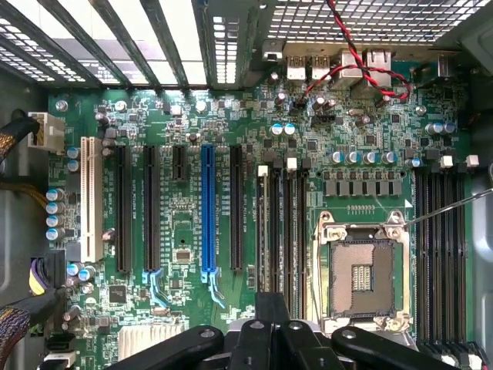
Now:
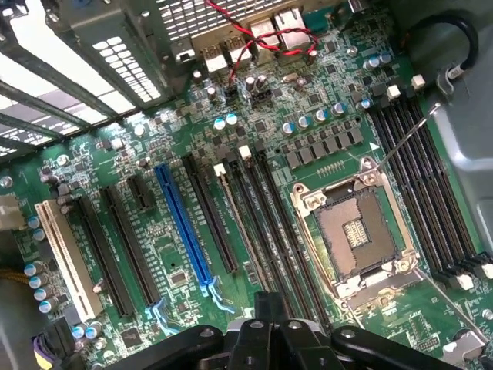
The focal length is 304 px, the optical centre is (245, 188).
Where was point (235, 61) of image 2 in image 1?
[317, 78]
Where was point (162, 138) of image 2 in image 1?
[218, 121]
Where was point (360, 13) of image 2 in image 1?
[443, 79]
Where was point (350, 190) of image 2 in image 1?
[371, 236]
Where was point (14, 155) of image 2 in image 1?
[79, 84]
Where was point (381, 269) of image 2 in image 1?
[372, 320]
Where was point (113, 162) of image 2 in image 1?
[165, 125]
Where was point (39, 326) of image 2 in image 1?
[39, 250]
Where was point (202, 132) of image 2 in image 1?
[257, 131]
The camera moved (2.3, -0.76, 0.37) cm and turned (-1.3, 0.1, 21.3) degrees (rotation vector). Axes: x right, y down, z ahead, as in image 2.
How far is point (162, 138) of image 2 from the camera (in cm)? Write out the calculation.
In image 1: (218, 121)
Lens distortion: small
Corrected for the turn = (218, 121) rotated by (1.3, -0.1, -21.3) degrees = (193, 128)
Parallax in x = 193 - 162 = 31 px
Pixels from centre = 193 - 245 = -52 px
Depth = (focal length * move right - pixels from centre * move ahead) / parallax = (304 * 2.3 - (-52) * 0.37) / 31 = (699.2 - (-19.24)) / 31 = 718.44 / 31 = 23.2 cm
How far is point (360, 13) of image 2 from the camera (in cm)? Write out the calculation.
In image 1: (443, 79)
Lens distortion: small
Corrected for the turn = (443, 79) rotated by (1.3, -0.1, -21.3) degrees = (390, 6)
Parallax in x = 390 - 360 = 30 px
Pixels from centre = 390 - 245 = 145 px
Depth = (focal length * move right - pixels from centre * move ahead) / parallax = (304 * 2.3 - 145 * 0.37) / 30 = (699.2 - 53.65) / 30 = 645.55 / 30 = 21.5 cm
